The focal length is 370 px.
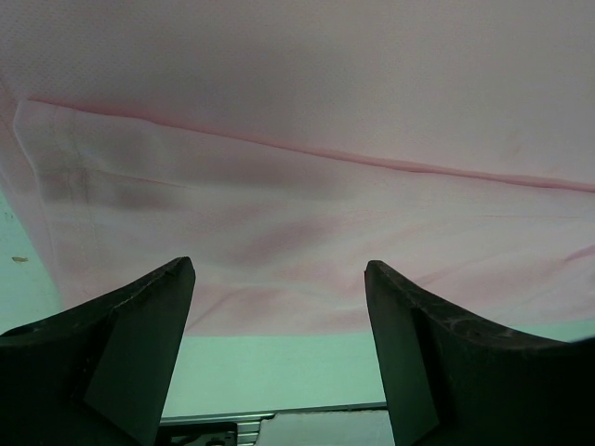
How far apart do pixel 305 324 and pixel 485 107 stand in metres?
0.172

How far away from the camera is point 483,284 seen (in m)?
0.247

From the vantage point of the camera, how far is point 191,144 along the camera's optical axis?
0.503 feet

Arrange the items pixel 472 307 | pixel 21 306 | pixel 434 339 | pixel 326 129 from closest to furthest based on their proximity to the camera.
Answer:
pixel 434 339, pixel 326 129, pixel 21 306, pixel 472 307

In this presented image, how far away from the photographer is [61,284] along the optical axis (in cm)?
19.9

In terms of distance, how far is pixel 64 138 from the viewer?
144 mm

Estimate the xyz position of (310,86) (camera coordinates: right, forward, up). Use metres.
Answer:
(0.008, 0.144, 0.055)

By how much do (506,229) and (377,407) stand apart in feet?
0.811

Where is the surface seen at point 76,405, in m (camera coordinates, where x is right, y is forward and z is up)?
(-0.043, 0.072, -0.036)

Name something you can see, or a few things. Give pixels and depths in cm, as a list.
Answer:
- cloth [297,138]: 15.9 cm

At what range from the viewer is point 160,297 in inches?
4.57

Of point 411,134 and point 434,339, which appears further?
point 411,134

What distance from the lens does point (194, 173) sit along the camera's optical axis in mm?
162

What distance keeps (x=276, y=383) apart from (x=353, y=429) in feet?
0.511

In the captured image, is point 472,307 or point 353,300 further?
point 472,307

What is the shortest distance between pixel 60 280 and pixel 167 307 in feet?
0.366

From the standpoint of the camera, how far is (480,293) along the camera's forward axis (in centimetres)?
25.3

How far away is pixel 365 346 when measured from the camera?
11.29 inches
